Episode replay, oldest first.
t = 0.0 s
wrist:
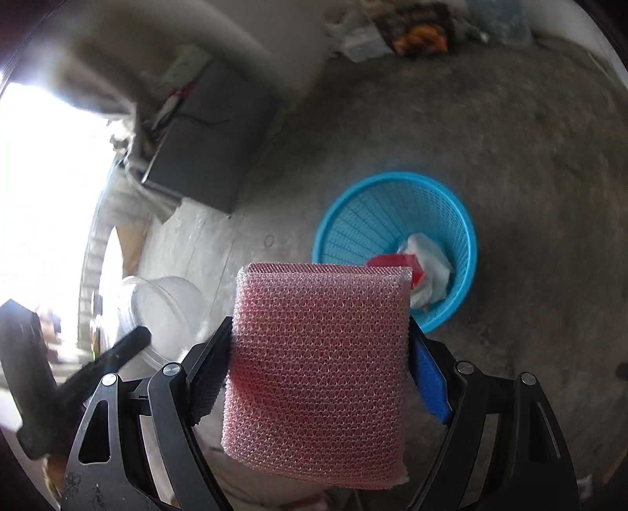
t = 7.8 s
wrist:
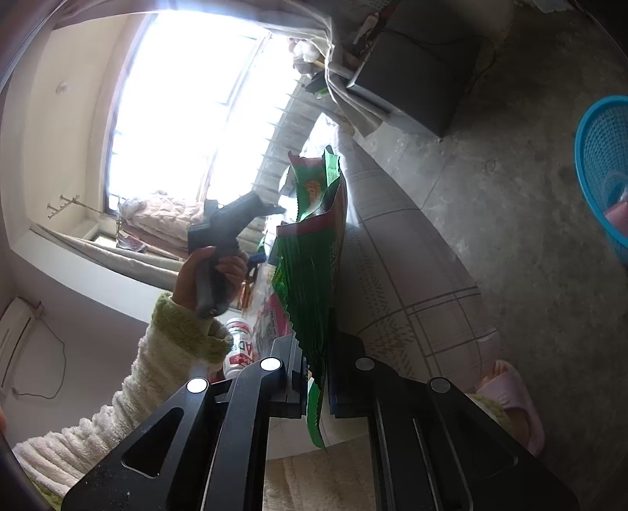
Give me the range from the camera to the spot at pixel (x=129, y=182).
roughly 1.945 m
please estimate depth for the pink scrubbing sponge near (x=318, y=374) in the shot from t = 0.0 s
roughly 0.085 m
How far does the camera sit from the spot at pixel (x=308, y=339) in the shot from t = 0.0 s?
roughly 0.089 m
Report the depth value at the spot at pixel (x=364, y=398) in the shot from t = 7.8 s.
roughly 0.069 m
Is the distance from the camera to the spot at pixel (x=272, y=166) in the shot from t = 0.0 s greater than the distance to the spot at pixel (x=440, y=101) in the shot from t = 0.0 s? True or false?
true
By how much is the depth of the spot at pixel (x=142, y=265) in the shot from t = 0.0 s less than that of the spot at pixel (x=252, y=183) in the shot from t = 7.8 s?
0.542 m
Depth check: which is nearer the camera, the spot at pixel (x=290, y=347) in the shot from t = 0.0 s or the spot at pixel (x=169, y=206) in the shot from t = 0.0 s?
the spot at pixel (x=290, y=347) in the shot from t = 0.0 s
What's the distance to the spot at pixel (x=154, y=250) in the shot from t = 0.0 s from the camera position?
roughly 1.523 m
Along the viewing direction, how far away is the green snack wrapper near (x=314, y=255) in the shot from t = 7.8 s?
roughly 0.086 m
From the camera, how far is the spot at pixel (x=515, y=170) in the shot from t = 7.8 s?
roughly 0.474 m
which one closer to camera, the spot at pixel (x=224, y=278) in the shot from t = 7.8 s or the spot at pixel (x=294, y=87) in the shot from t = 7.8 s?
the spot at pixel (x=224, y=278) in the shot from t = 7.8 s
